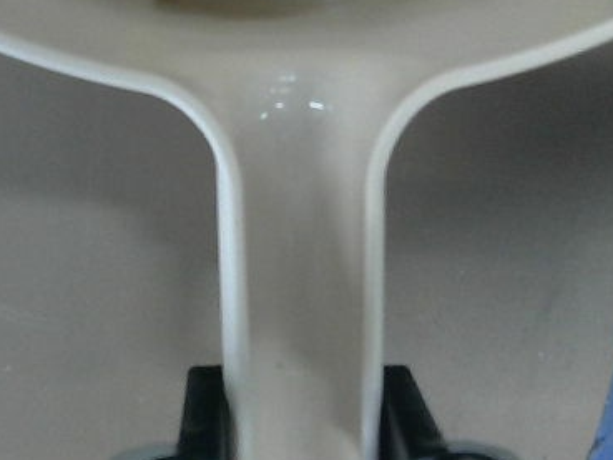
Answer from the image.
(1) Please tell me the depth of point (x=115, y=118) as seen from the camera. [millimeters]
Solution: Looks like 201 millimeters.
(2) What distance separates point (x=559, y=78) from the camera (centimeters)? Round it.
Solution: Roughly 21 centimeters.
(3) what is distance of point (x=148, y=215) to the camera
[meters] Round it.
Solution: 0.21 meters, roughly.
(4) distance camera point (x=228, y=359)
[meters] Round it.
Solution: I'd say 0.15 meters.
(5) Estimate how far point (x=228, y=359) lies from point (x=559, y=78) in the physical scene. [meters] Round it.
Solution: My estimate is 0.12 meters.
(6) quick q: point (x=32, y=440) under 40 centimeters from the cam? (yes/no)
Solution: yes
